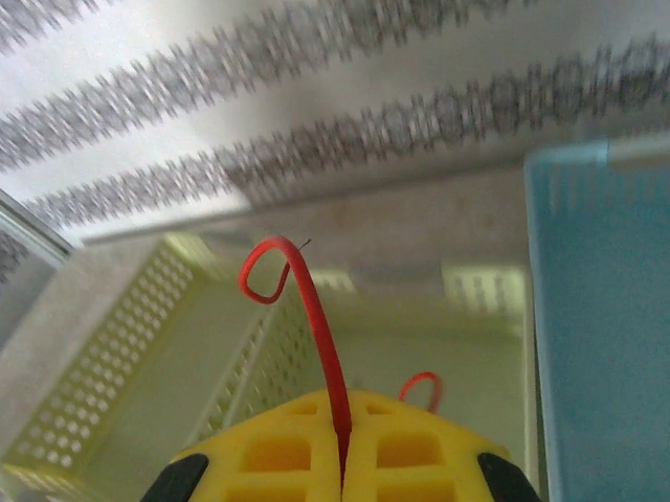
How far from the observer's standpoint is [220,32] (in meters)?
0.434

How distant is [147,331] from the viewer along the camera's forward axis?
19.30 inches

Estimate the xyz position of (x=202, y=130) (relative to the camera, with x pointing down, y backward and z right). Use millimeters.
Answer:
(-164, -537, -174)

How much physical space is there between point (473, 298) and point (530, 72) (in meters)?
0.243

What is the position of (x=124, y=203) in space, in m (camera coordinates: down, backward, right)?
(-0.086, -0.678, -0.350)

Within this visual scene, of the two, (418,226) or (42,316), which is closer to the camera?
(418,226)

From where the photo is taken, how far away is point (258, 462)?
0.071m

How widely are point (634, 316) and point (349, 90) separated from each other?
0.350m

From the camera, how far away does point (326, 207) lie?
56.2 centimetres

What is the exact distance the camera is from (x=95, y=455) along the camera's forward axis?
436 mm

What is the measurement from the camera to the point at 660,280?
332 mm

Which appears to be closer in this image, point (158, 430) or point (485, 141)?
point (158, 430)

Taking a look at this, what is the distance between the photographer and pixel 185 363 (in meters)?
0.473

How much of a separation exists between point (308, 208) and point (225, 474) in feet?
1.728

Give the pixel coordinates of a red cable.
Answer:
(318, 317)

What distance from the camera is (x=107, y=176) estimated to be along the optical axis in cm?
63.4

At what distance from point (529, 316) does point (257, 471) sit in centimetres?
24.9

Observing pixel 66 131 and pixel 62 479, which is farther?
pixel 66 131
